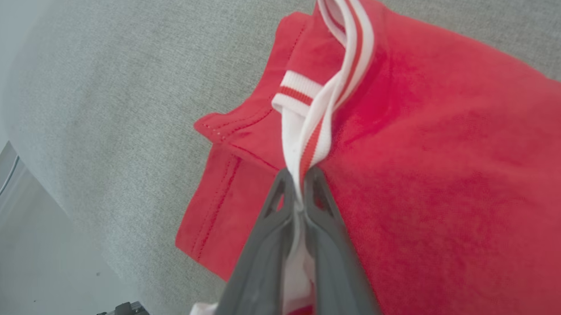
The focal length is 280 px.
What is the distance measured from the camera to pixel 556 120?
0.301ft

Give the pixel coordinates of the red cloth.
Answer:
(485, 180)

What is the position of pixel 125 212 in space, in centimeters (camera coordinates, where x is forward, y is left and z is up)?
(20.9, 11.0, -4.0)

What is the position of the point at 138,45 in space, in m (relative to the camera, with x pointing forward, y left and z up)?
(0.252, 0.121, 0.096)

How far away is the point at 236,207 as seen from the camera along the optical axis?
156mm

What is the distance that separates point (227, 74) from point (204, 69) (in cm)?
2.2

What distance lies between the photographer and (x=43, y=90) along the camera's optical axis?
1.061 feet

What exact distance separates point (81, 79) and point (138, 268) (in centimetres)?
20.1

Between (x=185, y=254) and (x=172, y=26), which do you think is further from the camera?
(x=172, y=26)

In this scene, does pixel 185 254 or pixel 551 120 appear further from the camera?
pixel 185 254

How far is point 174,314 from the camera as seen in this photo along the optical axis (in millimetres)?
166

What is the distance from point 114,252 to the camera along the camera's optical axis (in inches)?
8.10

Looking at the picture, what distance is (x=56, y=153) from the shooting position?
27.6 cm

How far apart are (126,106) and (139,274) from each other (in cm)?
13.1

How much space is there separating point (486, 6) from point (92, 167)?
291 mm

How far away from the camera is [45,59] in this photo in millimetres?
344

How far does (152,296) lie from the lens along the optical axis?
0.178 m

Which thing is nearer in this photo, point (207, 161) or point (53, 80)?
point (207, 161)
